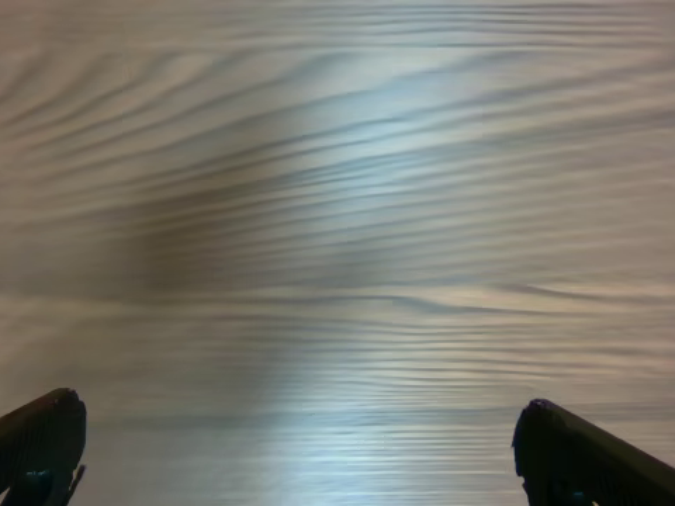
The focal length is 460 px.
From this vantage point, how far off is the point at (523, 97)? 0.238 m
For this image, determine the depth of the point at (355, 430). 0.264 m
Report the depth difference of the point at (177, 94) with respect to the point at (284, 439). -0.040 m
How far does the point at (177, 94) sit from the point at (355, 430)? 0.206 m
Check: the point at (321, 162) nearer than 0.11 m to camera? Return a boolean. false
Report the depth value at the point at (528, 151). 0.243 m
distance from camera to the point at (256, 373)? 0.251 m
